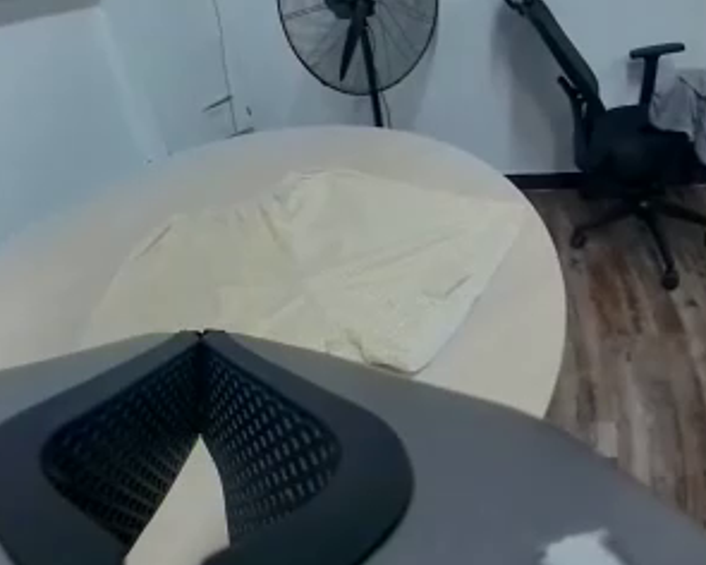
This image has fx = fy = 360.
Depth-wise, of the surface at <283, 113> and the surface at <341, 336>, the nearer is the surface at <341, 336>.
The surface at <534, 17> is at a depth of 41 inches.
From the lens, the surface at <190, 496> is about 10 inches away.
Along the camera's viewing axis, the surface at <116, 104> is 44 inches out.
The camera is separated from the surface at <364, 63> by 52 inches.
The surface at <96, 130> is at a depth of 42 inches.
